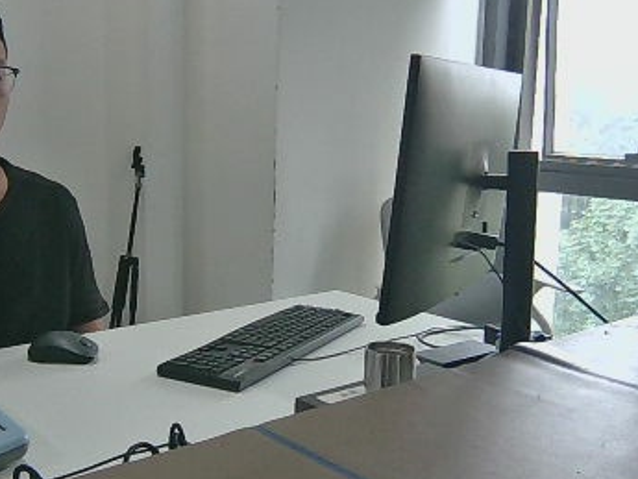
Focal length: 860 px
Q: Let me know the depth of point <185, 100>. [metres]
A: about 2.65 m
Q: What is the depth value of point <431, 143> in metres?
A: about 1.05 m
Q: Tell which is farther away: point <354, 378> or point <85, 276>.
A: point <85, 276>
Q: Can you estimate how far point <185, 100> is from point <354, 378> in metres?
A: about 1.59 m
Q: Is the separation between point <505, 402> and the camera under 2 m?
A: yes
